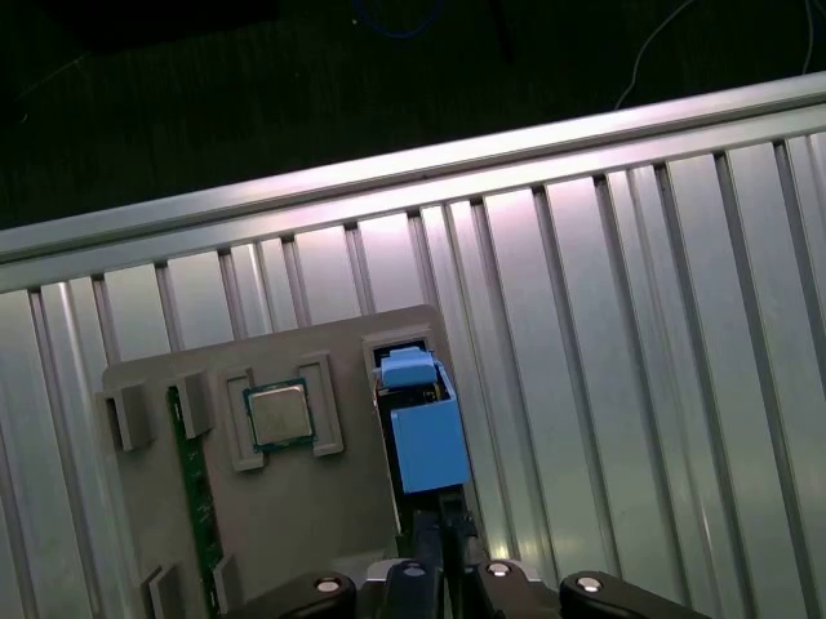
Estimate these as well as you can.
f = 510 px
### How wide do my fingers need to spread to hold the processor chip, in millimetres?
35mm

